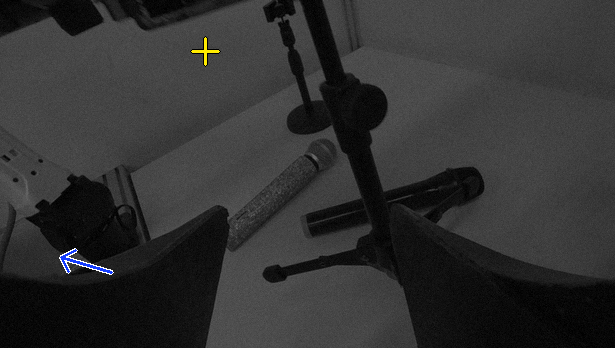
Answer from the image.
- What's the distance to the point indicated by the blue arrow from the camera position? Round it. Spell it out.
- fifty-five centimetres
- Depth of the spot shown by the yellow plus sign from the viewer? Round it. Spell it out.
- seventy-three centimetres
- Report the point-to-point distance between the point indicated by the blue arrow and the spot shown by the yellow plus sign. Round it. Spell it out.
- fifty-one centimetres
